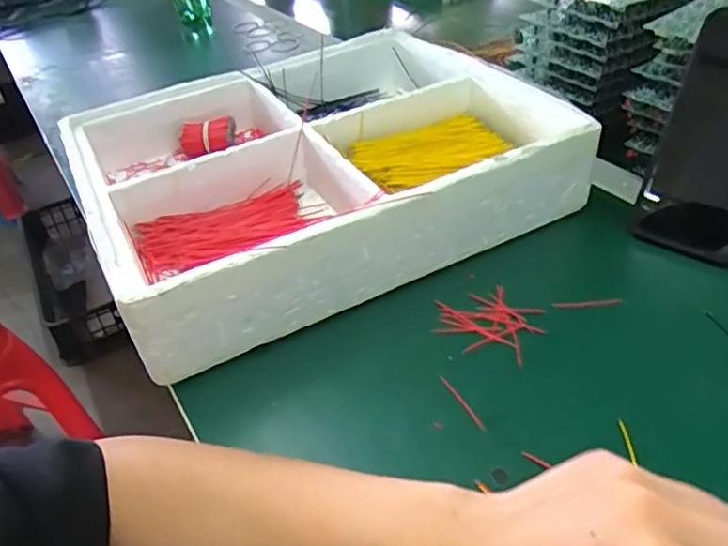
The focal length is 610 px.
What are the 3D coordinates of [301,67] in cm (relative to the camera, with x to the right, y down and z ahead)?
(-6.7, -21.9, 63.9)

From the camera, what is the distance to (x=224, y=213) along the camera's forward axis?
508 mm

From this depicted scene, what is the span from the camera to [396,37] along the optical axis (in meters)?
0.688

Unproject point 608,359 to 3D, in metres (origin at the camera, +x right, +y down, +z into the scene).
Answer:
(0.153, 0.054, 0.385)

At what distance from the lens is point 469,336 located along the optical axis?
417 mm

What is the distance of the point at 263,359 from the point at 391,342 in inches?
3.56

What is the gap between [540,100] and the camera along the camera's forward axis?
517mm

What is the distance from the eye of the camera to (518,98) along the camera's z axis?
53.6cm

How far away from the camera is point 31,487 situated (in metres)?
0.275

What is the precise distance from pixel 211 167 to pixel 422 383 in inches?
9.98

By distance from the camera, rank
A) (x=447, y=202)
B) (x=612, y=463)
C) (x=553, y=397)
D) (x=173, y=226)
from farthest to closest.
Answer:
(x=173, y=226) → (x=447, y=202) → (x=553, y=397) → (x=612, y=463)

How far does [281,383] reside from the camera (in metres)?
0.406

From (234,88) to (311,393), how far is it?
0.358 m

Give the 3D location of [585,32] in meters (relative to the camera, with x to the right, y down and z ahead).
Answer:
(0.204, -0.222, 0.561)

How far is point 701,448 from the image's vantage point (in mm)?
337

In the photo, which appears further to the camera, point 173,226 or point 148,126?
point 148,126

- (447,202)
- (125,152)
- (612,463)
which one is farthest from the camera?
(125,152)

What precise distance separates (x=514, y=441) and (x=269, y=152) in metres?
0.313

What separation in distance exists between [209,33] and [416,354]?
36.37 inches

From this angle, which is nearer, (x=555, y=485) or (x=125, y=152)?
(x=555, y=485)

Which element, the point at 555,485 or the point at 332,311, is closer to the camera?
the point at 555,485

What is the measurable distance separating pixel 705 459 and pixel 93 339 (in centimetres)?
150.7

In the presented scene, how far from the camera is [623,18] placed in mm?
532
